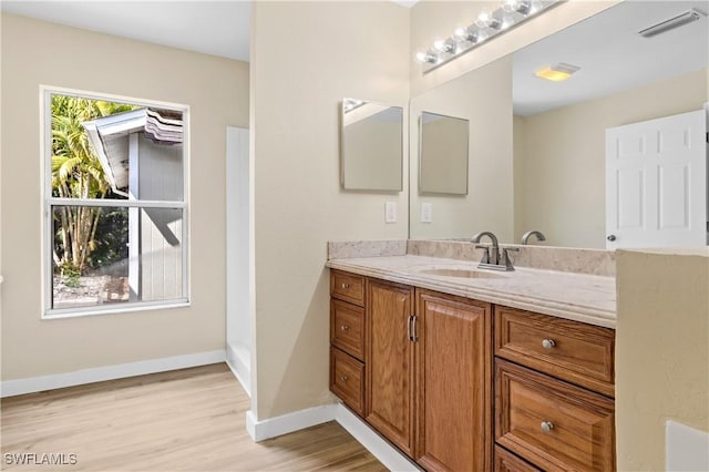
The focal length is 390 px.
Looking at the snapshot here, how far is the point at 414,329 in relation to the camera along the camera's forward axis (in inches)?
60.5

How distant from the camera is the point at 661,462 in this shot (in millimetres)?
545

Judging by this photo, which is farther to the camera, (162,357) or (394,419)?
(162,357)

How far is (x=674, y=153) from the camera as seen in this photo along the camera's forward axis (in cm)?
129

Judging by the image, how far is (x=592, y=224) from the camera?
60.4 inches

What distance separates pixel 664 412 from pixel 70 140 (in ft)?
11.3

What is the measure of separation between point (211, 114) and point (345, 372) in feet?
7.50

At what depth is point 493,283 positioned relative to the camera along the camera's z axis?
1334 millimetres

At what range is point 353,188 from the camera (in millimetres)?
2217

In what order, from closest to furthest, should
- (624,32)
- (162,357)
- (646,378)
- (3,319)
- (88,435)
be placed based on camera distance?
1. (646,378)
2. (624,32)
3. (88,435)
4. (3,319)
5. (162,357)

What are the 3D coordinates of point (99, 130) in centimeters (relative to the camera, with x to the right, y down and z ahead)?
(-189, -78, 289)

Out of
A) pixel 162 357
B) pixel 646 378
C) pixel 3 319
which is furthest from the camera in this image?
pixel 162 357

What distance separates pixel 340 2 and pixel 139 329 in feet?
8.56

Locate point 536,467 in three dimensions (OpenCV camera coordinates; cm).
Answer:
(49, 63, 106)

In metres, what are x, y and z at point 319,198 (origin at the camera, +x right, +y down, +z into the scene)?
(-0.19, -0.20, 2.13)

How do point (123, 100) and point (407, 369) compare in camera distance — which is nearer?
point (407, 369)

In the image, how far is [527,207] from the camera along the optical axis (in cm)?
180

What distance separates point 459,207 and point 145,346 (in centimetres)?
246

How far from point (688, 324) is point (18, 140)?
3361 millimetres

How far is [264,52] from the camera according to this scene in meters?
1.97

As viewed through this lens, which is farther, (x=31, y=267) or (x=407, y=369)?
(x=31, y=267)

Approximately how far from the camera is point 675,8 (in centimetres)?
131

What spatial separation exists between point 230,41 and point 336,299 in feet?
6.93
